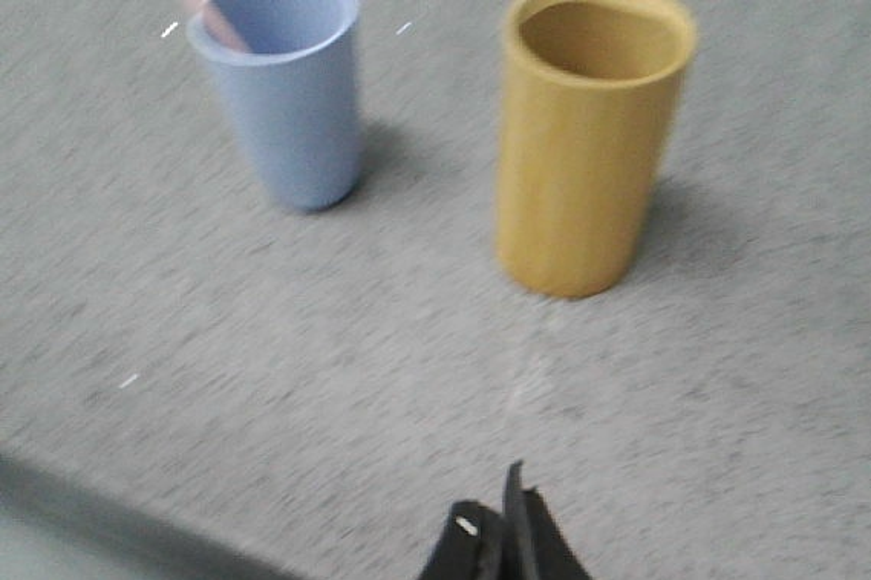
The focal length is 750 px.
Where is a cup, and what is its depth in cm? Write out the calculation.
Pixel: (593, 68)
Opposite edges: (499, 143), (664, 151)
Apparent size = √((664 - 499)² + (151 - 143)²) = 165 px
Physical size ≈ 7.6 cm
Depth = focal length · physical size / apparent size = 750 · 7.6 / 165 = 34.5 cm
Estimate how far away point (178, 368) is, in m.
0.38
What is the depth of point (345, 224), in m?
0.44
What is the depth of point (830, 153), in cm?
47.9
